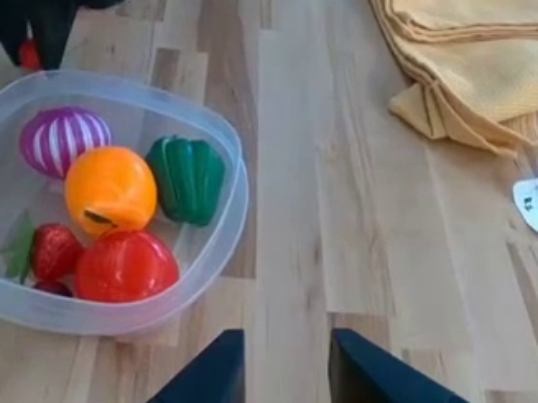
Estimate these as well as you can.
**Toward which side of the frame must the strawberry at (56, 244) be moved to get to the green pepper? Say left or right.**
right

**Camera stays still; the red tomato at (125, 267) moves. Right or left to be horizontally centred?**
right

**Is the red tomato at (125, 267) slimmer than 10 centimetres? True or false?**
true

